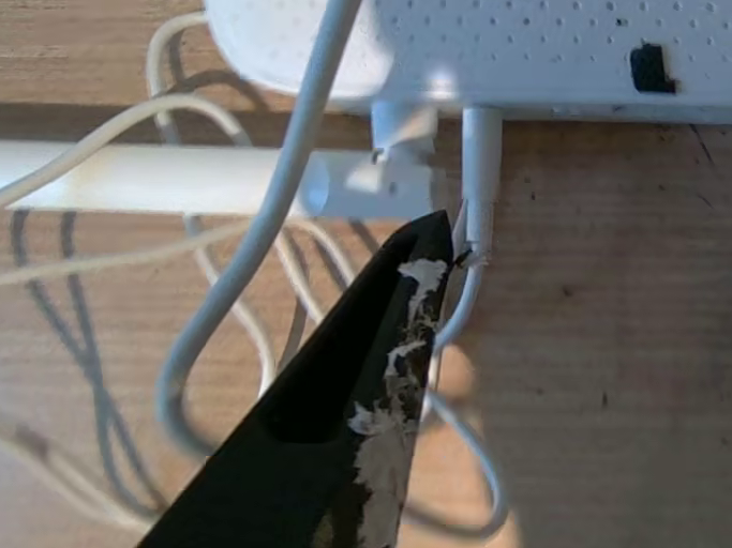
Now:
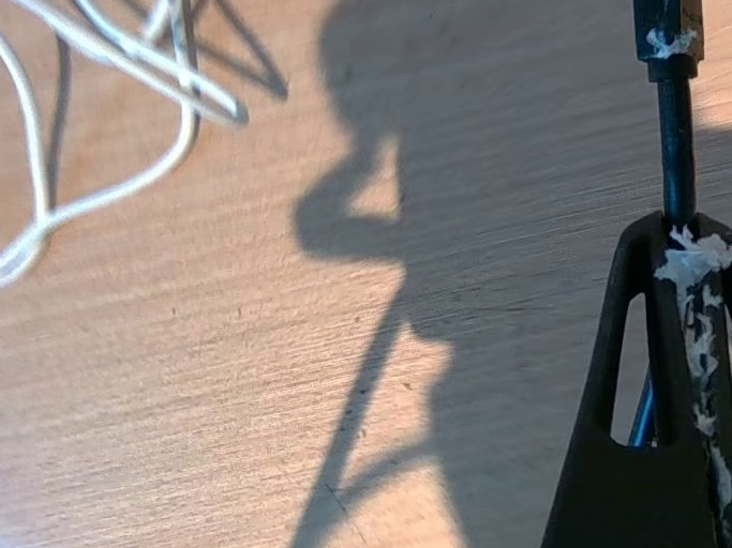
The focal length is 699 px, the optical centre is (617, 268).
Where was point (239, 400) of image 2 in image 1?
out of view
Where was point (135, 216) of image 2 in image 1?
hidden
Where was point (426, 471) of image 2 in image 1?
out of view
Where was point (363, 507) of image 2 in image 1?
out of view
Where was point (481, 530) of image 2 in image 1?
out of view
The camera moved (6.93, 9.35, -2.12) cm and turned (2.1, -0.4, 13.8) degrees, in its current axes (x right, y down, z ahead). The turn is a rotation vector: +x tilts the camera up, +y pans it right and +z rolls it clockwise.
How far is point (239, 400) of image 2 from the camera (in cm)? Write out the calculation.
Match in image 1: out of view, so can't triangulate
Estimated depth ≈ 19.6 cm
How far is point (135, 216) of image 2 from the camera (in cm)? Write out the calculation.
Match in image 1: hidden, so can't triangulate
Estimated depth ≈ 19.3 cm
